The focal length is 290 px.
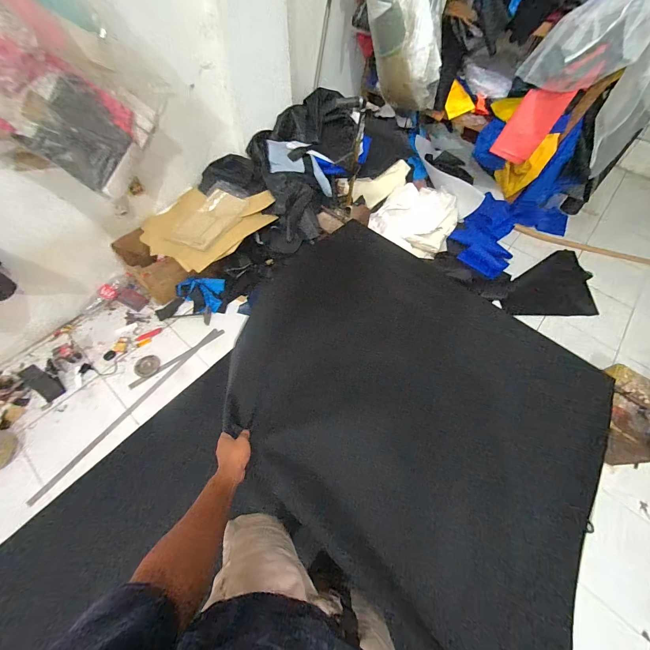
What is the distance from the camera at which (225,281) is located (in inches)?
66.32

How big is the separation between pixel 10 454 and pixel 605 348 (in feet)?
9.45

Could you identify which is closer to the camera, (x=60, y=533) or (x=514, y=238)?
(x=60, y=533)

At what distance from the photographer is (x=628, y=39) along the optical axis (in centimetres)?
119.7

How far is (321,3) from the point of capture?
1604mm

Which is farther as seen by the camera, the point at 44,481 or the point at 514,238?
the point at 514,238

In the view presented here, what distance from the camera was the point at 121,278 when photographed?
165.0 centimetres

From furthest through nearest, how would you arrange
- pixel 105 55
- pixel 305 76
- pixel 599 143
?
1. pixel 305 76
2. pixel 599 143
3. pixel 105 55

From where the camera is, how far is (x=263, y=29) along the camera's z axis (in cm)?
143.6

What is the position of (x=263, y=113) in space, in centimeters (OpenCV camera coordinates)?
(-36.0, -125.1, 170.5)

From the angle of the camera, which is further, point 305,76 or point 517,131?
point 305,76

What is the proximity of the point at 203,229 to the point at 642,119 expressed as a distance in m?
2.27

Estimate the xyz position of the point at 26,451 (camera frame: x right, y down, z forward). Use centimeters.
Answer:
(-126.3, 53.7, 122.2)

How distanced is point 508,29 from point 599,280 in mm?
1497

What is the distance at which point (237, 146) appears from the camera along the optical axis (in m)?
1.73

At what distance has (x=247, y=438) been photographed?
625 millimetres

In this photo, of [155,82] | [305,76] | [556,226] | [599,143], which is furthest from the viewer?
[556,226]

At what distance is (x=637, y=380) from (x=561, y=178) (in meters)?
1.26

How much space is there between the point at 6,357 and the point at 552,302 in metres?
2.99

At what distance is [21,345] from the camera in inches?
57.31

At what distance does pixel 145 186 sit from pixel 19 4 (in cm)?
71.9

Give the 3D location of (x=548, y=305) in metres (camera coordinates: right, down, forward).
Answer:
(1.363, -0.121, 1.759)

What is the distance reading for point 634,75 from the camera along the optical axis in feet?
4.27
